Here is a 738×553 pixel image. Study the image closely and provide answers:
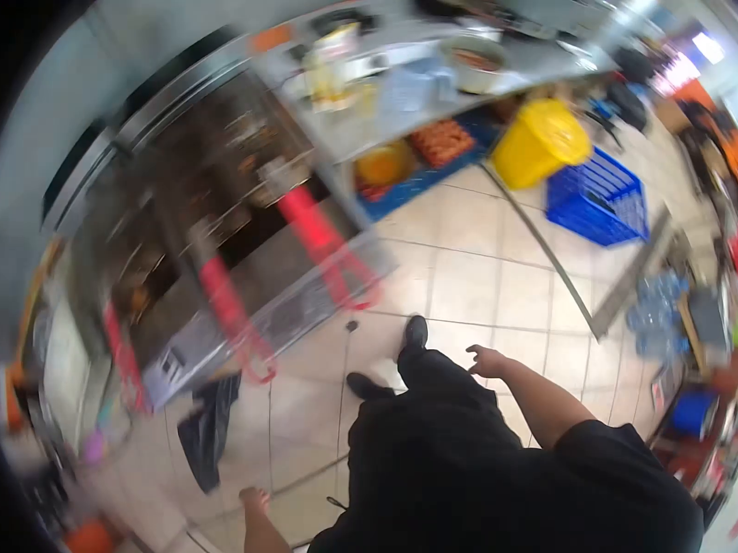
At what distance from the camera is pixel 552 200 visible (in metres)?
1.562

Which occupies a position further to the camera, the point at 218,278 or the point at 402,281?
the point at 402,281

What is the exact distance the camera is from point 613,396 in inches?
53.84

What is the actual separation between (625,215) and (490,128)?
3.902 feet

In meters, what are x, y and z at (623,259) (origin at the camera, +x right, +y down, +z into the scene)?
(1.965, -0.162, 1.549)

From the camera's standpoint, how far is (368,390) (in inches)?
56.67

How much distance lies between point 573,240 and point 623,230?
0.438 metres

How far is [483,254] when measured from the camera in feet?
4.932

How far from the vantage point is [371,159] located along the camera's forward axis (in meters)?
1.361

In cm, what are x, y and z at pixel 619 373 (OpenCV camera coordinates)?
(184.1, 72.5, 140.4)

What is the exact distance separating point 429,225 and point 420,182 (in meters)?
0.251

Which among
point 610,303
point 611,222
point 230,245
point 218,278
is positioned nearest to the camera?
point 218,278

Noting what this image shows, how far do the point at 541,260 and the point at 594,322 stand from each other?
66.3 centimetres

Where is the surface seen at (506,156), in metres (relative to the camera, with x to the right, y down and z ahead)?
(0.757, -0.699, 1.374)

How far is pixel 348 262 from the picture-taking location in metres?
0.636

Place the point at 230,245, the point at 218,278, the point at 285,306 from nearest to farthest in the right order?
the point at 218,278 → the point at 285,306 → the point at 230,245

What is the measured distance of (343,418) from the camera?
4.623 ft

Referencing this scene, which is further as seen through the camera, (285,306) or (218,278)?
(285,306)

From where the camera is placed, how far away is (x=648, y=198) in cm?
158.8

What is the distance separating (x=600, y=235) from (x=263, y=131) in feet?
6.841

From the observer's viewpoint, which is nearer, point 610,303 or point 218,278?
point 218,278

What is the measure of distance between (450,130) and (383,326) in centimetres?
112.9

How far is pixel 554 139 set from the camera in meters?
1.107
